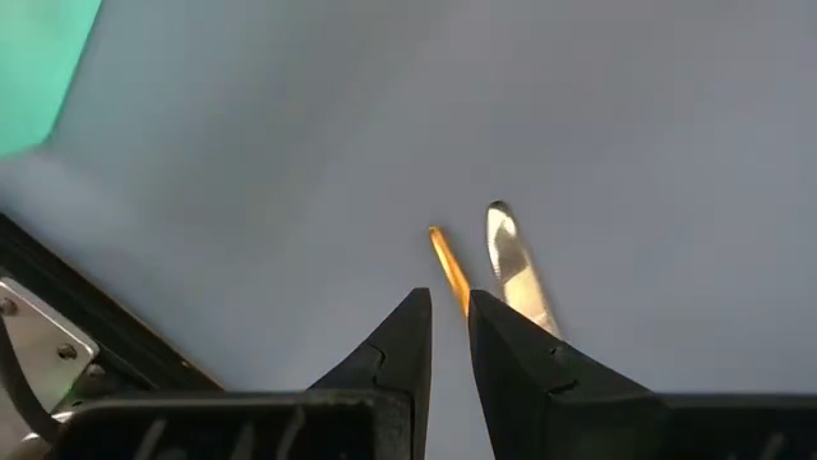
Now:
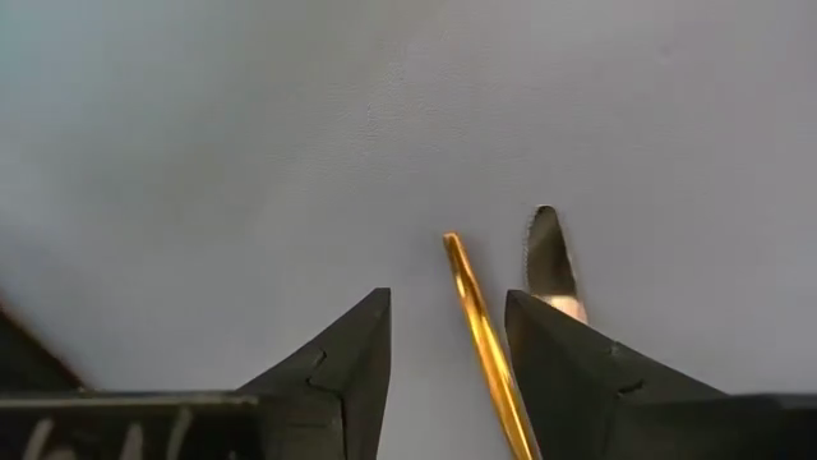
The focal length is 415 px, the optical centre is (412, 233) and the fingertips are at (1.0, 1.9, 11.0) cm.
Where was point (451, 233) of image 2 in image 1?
[433, 226]
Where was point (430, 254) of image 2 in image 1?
[420, 245]
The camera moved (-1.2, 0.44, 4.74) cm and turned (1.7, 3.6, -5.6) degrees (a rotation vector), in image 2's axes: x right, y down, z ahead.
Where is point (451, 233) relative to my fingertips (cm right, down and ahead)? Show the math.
In image 1: (433, 226)
Lens distortion: small
Corrected for the turn = (433, 226) rotated by (-1.7, -3.6, 5.6) degrees = (407, 239)
Disparity in x = 407 - 451 = -44 px
Pixels from centre = 407 - 412 = -5 px
Depth = (focal length * move right - pixels from centre * move ahead) / disparity = (415 * (-1.2) - (-5) * 4.74) / (-44) = (-498 - (-23.7)) / (-44) = -474.3 / (-44) = 10.8 cm
Right of the camera = (x - centre x) * depth / focal length = (451 - 412) * 10.8 / 415 = 1.0 cm
Down from the camera = (y - centre y) * depth / focal length = (233 - 233) * 10.8 / 415 = 0.0 cm
Offset = (right, down, depth) - fingertips = (1.0, 0.0, 10.8) - (1.0, 1.9, 11.0) = (0.0, -1.9, -0.2) cm
If I closed now, would that point be between the fingertips? no
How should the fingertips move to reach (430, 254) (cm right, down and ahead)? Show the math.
In image 1: (420, 245)
Lens distortion: small
Corrected for the turn = (420, 245) rotated by (-1.7, -3.6, 5.6) degrees = (392, 257)
Disparity in x = 392 - 430 = -38 px
Pixels from centre = 392 - 412 = -20 px
Depth = (focal length * move right - pixels from centre * move ahead) / disparity = (415 * (-1.2) - (-20) * 4.74) / (-38) = (-498 - (-94.8)) / (-38) = -403.2 / (-38) = 10.6 cm
Right of the camera = (x - centre x) * depth / focal length = (430 - 412) * 10.6 / 415 = 0.5 cm
Down from the camera = (y - centre y) * depth / focal length = (254 - 233) * 10.6 / 415 = 0.5 cm
Offset = (right, down, depth) - fingertips = (0.5, 0.5, 10.6) - (1.0, 1.9, 11.0) = (-0.5, -1.4, -0.4) cm
If I closed now, would that point be between the fingertips? maybe
